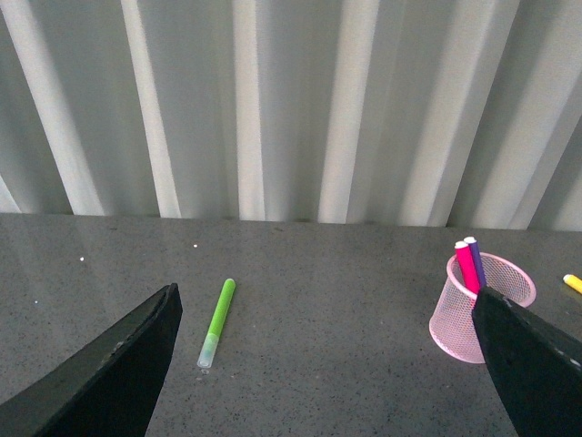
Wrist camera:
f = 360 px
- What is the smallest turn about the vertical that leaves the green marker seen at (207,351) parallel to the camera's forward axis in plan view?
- 4 deg
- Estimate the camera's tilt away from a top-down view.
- 60 deg
